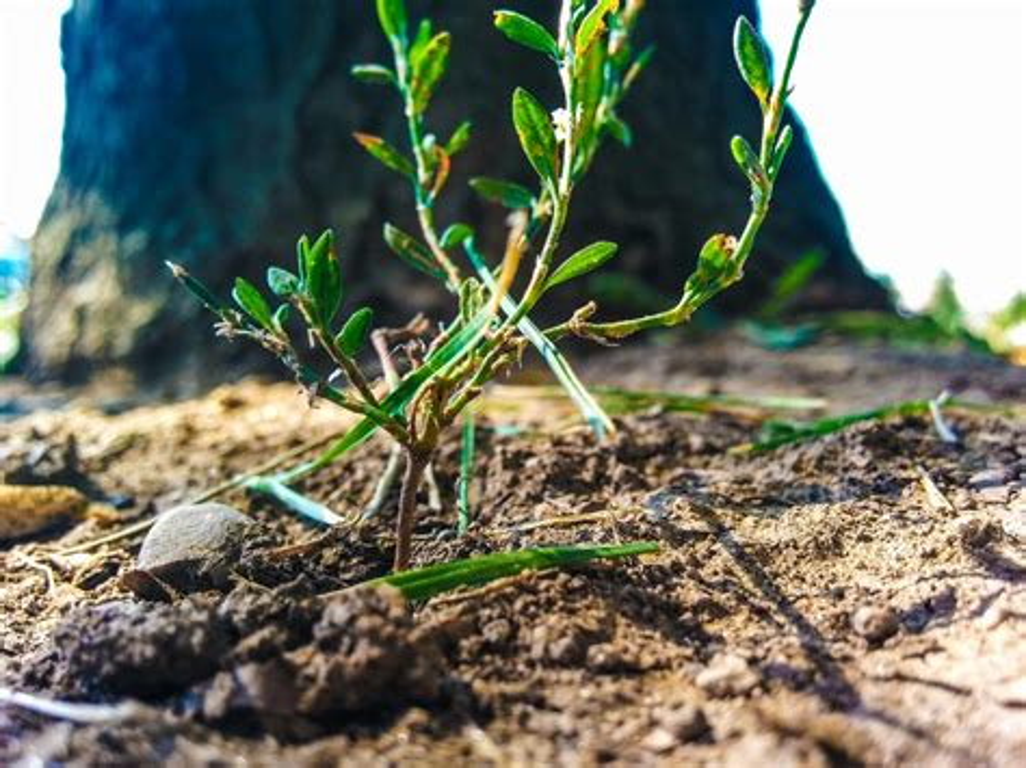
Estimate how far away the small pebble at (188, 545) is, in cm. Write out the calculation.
Endpoints: (123, 585), (252, 520)
True size ≈ 2.2 cm
Apparent size = √((252 - 123)² + (585 - 520)²) = 144 px
Focal length ≈ 1160 px
Distance = focal length · true size / apparent size = 1160 · 2.2 / 144 = 17.7 cm
